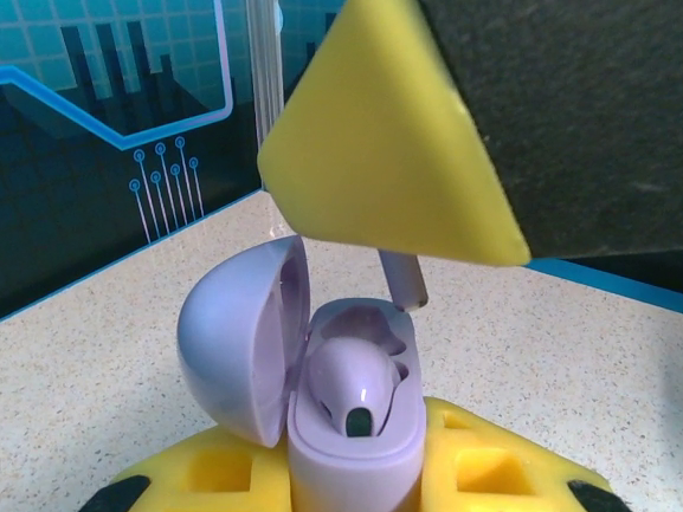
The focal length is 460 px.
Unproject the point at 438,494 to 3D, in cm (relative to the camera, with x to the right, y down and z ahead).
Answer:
(1.3, 3.3, 6.2)

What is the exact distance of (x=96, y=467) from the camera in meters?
0.379

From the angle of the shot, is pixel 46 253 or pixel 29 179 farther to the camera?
pixel 46 253

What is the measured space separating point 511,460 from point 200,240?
2.234 ft

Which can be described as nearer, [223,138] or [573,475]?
[573,475]

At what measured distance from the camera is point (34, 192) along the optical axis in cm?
56.1

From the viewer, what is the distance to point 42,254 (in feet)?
1.934

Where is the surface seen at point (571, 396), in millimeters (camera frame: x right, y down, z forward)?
(224, 137, 441)

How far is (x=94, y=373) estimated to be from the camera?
472 mm

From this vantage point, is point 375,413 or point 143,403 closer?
point 375,413

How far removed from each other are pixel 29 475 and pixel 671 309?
0.715m

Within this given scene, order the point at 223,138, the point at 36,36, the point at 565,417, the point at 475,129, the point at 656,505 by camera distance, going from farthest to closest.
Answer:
the point at 223,138 > the point at 36,36 > the point at 565,417 > the point at 656,505 > the point at 475,129

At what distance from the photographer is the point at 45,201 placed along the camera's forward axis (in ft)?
1.883

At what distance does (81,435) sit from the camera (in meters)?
0.406

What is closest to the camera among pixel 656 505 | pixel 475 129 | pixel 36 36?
pixel 475 129

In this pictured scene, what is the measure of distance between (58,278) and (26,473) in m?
0.307

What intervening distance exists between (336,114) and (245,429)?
0.047 meters

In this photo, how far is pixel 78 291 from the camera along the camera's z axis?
1.943ft

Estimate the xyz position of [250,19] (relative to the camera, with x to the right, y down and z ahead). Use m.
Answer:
(-0.148, -0.386, 0.753)

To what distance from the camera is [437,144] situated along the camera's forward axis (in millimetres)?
48

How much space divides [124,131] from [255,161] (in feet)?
0.892

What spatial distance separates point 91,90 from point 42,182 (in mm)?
131

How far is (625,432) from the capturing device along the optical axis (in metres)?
0.406
